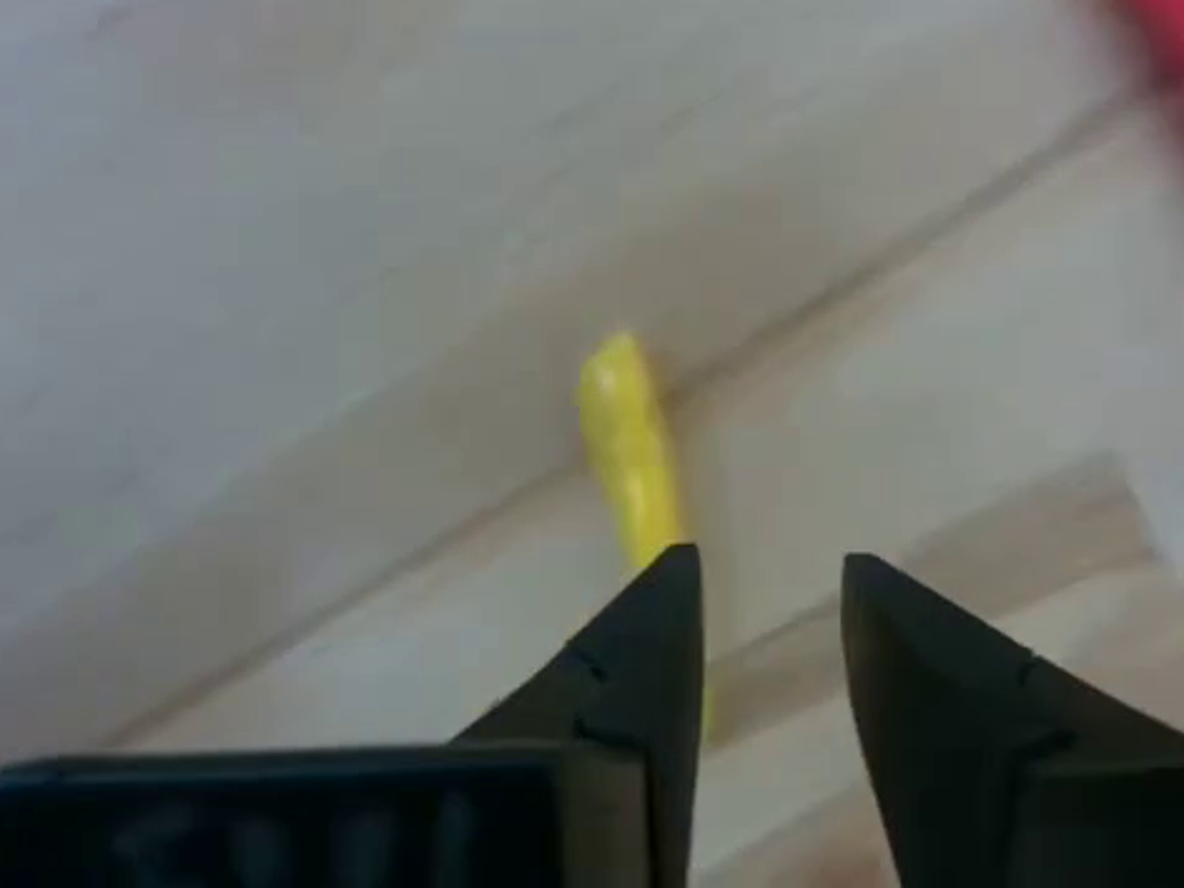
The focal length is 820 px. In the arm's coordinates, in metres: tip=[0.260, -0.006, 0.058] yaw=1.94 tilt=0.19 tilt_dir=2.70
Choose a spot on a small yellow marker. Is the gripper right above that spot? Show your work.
Small yellow marker: at (628, 462)
Spot straight below the gripper: (722, 482)
Gap right in the image ≈ -0.018 m
Gap up in the image ≈ 0.006 m
Image right, in the arm's axes = (cos(yaw), sin(yaw)) = (cos(1.94), sin(1.94)) = (-0.361, 0.933)
Image up, in the arm's axes = (-sin(yaw), cos(yaw)) = (-0.933, -0.361)
Move = gap right * image right + gap up * image up = -0.018 * (-0.361, 0.933) + 0.006 * (-0.933, -0.361) = (0.001, -0.019) m
Goal = tip + move = (0.260, -0.006) + (0.001, -0.019) = (0.261, -0.025) m
Length of the move = sqrt(0.001^2 + (-0.019)^2) = 0.019 m
Lined up (within 0.02 m)? 0.019 < 0.02, so yes
